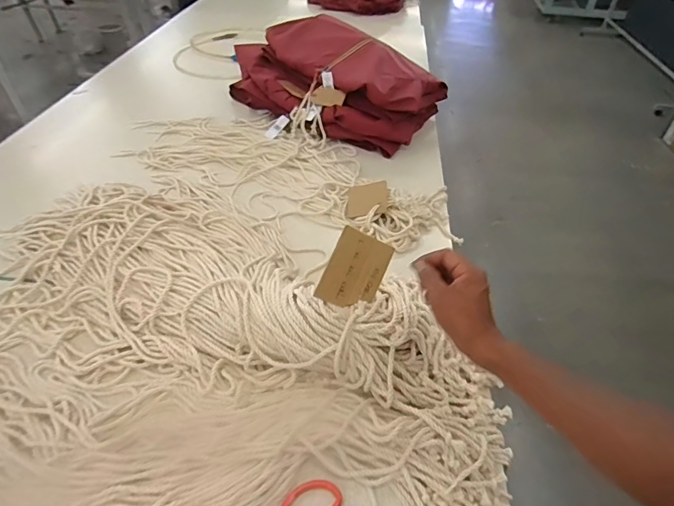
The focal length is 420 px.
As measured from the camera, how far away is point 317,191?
993mm

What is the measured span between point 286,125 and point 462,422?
92.9 cm

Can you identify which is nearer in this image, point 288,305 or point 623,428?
point 623,428

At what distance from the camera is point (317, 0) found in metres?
2.13

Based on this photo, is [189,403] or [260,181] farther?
[260,181]

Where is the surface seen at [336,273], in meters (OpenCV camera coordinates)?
(-0.001, 0.030, 0.604)

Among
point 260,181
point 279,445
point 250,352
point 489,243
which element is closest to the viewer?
point 279,445

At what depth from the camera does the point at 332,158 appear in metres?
1.09

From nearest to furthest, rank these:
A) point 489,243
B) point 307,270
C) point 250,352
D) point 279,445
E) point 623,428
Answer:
point 623,428, point 279,445, point 250,352, point 307,270, point 489,243

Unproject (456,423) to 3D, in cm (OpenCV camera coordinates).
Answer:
(16.5, 23.6, 57.1)

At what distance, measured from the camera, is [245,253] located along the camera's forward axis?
81.6cm

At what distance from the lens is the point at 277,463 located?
55.8 centimetres

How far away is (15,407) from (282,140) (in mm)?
829

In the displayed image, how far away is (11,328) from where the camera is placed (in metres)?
0.72

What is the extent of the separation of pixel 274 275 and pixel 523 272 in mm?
1651

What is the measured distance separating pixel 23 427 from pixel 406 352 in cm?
53.9

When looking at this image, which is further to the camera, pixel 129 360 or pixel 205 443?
pixel 129 360

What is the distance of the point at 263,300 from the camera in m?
0.65

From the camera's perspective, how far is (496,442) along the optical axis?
58.6 centimetres

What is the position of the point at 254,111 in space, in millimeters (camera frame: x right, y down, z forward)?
(-253, -435, 1300)

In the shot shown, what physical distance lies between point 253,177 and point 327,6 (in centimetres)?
151.7

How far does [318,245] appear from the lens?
87.0 centimetres

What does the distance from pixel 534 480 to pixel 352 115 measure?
1.23 meters
